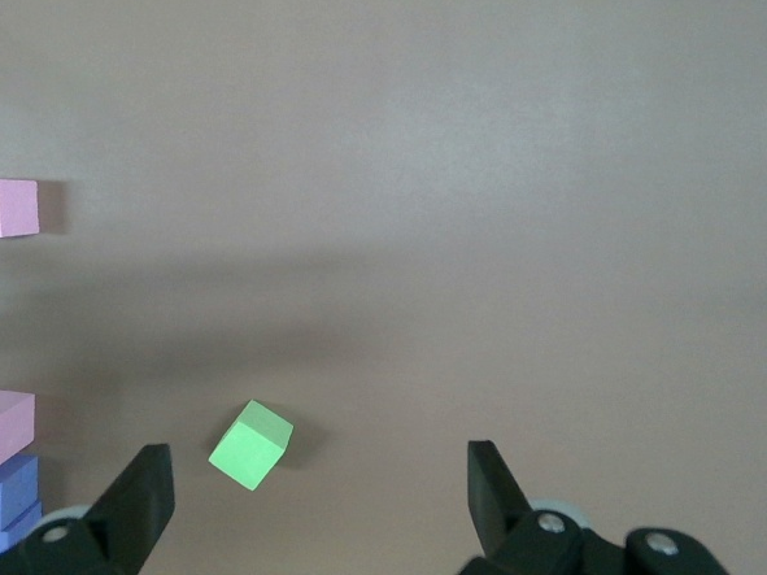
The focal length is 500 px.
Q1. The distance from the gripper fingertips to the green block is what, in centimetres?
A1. 39.6 cm in a straight line.

